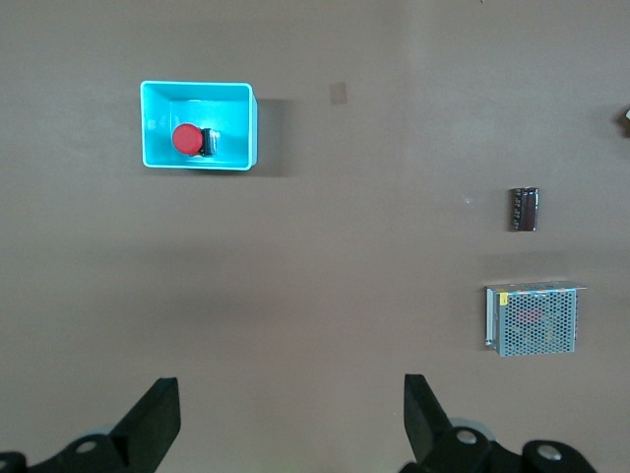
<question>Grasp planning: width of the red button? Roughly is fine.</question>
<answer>About 4 centimetres.</answer>
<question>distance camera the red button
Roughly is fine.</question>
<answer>About 48 centimetres.</answer>
